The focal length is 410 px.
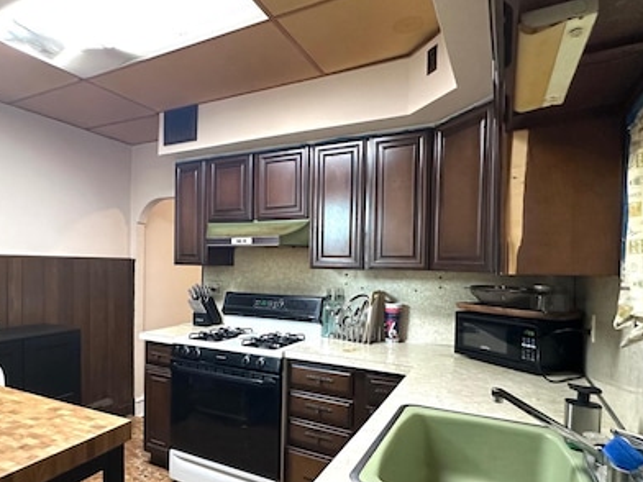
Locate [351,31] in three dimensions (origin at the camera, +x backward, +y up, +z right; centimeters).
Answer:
(-211, 99, 11)

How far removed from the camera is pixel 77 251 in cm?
322

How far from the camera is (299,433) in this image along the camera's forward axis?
2304 millimetres

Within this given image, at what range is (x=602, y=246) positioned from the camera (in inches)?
64.0

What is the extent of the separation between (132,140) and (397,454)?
3509mm

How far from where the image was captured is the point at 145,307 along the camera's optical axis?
12.7 feet

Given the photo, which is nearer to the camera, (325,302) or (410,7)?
(410,7)

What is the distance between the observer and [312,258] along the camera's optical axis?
2778 mm

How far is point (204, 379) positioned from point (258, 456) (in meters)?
0.56

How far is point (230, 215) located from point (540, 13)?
2360 mm

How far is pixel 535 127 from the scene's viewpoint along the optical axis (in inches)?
67.5

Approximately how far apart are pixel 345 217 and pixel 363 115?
0.62 meters

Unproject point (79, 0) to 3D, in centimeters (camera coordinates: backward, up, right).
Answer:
(-171, 105, -107)

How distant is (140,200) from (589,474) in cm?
375

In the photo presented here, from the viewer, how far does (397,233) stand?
2622 millimetres

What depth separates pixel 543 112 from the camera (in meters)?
1.58

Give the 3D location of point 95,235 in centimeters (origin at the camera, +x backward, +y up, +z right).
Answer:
(-340, 5, -205)

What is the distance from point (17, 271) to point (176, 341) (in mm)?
1389

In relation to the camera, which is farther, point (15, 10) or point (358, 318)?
point (358, 318)

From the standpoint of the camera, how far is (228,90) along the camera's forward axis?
271 cm

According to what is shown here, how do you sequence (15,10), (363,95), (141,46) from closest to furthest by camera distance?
(15,10) → (141,46) → (363,95)

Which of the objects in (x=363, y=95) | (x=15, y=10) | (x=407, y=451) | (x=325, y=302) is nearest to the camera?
(x=407, y=451)

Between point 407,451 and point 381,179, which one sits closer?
point 407,451
